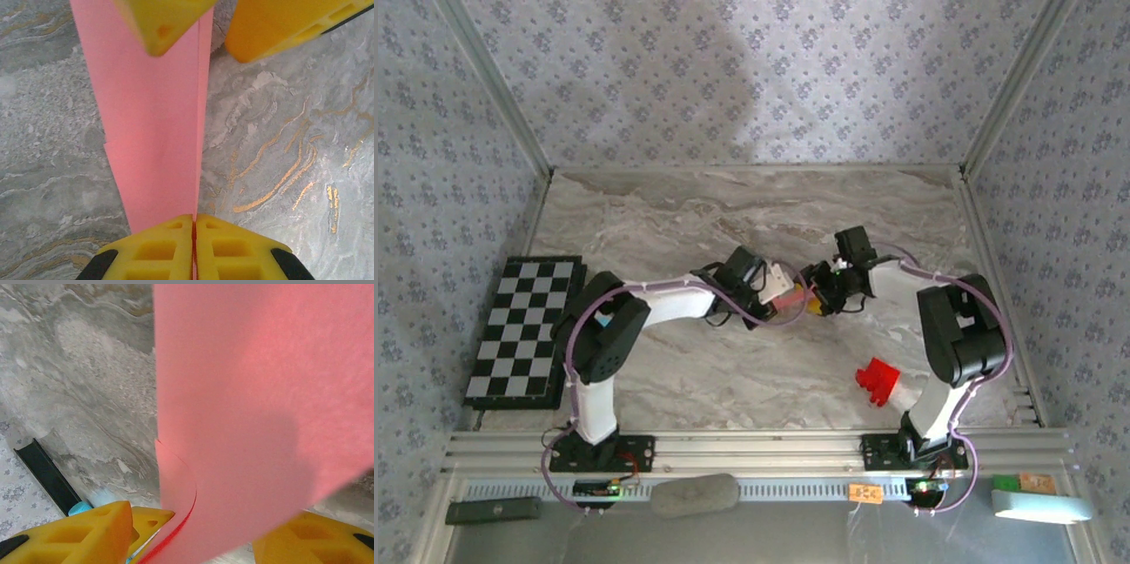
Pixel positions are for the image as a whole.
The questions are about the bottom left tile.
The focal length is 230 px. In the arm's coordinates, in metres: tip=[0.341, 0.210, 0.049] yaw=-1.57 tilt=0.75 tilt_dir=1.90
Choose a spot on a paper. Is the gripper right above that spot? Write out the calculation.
Paper: at (251, 400)
Where the gripper would land: (232, 465)
Offset right in the picture: about 0.003 m
Offset up in the picture: about 0.037 m
Picture right, in the arm's axes = (cos(yaw), sin(yaw)) = (cos(-1.57), sin(-1.57)) = (0.001, -1.000)
Picture up, in the arm's axes = (-sin(yaw), cos(yaw)) = (1.000, 0.001)
Move = offset right * picture right + offset up * picture up = 0.003 * (0.001, -1.000) + 0.037 * (1.000, 0.001) = (0.037, -0.003) m
Target = tip + move = (0.341, 0.210) + (0.037, -0.003) = (0.378, 0.207) m
Length of the move = sqrt(0.037^2 + (-0.003)^2) = 0.037 m
Lined up (within 0.02 m)? 0.037 >= 0.02, so no
